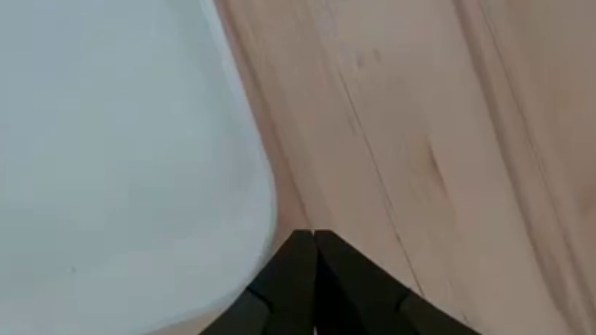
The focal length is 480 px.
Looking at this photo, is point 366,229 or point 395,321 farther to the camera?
point 366,229

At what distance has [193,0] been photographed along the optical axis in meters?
0.173

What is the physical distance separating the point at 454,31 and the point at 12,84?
0.543 feet

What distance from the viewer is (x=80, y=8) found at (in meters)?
0.172

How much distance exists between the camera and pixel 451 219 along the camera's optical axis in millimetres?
183

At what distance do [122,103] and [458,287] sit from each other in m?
0.145

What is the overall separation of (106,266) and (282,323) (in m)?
0.139

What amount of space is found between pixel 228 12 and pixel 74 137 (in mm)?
75

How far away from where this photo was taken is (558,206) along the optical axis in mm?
183

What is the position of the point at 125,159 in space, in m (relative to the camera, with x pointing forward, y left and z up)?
(0.178, 0.066, 0.003)

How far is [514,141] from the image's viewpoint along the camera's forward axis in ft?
0.593

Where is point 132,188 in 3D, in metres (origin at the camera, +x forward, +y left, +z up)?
(0.179, 0.063, -0.008)

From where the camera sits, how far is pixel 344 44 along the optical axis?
0.176 meters

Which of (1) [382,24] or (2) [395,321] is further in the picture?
(1) [382,24]

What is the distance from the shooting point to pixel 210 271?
18.1 cm

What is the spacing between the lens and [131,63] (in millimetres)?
174

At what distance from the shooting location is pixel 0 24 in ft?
0.562

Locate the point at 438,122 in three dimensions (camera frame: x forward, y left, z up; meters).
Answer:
(0.180, -0.051, 0.016)

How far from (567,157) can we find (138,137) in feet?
0.523

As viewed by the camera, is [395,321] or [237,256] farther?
[237,256]

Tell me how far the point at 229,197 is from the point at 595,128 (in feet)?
0.450
